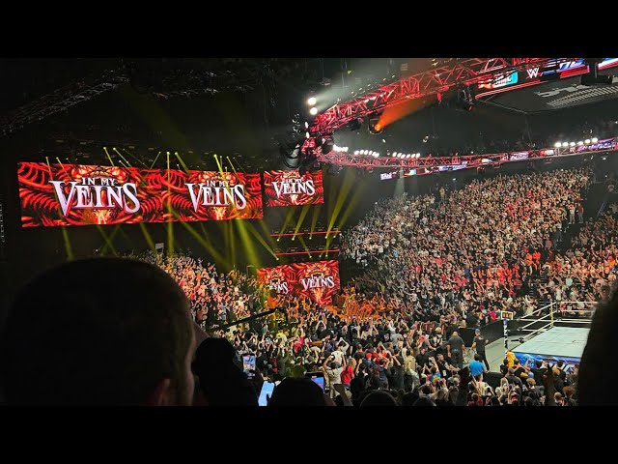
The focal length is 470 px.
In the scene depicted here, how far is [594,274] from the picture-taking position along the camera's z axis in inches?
546

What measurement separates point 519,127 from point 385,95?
15633 mm

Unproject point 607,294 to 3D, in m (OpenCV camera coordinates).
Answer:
(0.54, 0.11, 0.84)

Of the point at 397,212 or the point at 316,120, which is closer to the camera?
the point at 316,120

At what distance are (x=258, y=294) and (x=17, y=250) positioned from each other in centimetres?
813

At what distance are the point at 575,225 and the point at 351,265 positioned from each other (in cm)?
953

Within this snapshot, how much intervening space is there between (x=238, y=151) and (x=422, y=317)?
32.4 feet

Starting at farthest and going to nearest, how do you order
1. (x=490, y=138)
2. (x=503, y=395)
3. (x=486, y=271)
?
(x=490, y=138) → (x=486, y=271) → (x=503, y=395)

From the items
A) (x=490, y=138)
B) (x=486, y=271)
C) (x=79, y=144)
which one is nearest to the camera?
(x=79, y=144)

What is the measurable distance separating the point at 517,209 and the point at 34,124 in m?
18.4

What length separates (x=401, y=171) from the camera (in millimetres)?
26469

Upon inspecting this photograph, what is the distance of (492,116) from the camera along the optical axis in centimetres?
2456

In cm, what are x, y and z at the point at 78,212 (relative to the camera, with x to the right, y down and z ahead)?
(-734, -63, 1488)

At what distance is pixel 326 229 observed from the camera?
23.1 meters

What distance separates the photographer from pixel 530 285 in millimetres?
15648

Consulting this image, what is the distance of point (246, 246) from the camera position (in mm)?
20234

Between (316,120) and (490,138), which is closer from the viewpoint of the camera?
(316,120)

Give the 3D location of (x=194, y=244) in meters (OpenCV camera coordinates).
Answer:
(-4.61, 0.49, 18.81)

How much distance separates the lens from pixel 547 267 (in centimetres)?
1627

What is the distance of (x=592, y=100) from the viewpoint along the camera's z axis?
22406 millimetres

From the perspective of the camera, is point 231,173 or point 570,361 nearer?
point 570,361

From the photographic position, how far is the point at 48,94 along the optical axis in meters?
10.9

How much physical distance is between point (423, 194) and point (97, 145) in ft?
60.9
